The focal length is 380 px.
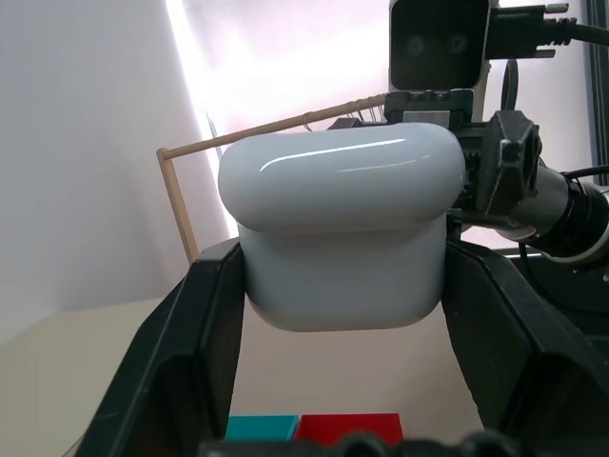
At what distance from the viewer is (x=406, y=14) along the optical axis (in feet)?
0.524

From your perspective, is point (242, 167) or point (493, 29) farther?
point (493, 29)

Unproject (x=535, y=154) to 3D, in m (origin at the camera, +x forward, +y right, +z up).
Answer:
(0.124, 0.076, 0.025)

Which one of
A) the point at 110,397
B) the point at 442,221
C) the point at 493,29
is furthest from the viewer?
the point at 493,29

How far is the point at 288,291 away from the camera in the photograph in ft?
0.296

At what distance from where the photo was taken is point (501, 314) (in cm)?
6.6

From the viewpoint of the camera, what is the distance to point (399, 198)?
7.4cm

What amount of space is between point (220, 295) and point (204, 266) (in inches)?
0.44

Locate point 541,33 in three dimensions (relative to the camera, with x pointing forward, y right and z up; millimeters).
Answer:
(159, 101, 84)

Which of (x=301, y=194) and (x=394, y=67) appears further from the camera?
(x=394, y=67)

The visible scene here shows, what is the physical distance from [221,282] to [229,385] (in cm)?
2.2

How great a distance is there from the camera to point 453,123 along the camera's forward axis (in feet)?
0.552

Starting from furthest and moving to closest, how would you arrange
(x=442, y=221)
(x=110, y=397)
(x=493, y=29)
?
1. (x=493, y=29)
2. (x=442, y=221)
3. (x=110, y=397)

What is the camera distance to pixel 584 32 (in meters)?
0.173

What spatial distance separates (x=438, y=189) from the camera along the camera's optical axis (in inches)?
2.88

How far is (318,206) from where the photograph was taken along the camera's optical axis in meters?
0.076

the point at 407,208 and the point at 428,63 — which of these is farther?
the point at 428,63

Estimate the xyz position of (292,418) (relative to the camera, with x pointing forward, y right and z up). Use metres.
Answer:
(0.271, -0.009, -0.138)

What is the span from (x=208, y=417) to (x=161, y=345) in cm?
1.8

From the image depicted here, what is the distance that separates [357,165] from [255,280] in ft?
0.128

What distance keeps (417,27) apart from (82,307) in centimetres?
93.0

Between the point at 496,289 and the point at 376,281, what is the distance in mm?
26

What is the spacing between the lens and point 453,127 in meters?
0.169
